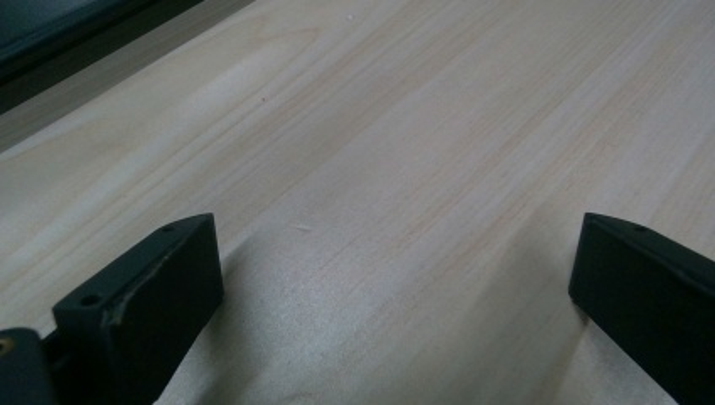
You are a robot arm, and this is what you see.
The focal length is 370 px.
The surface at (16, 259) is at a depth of 11.0 centimetres.
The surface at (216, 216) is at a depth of 11.4 centimetres.
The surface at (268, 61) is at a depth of 14.5 centimetres.
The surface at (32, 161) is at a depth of 12.7 centimetres.
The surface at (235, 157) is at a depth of 12.6 centimetres.
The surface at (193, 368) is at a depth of 8.3 centimetres.
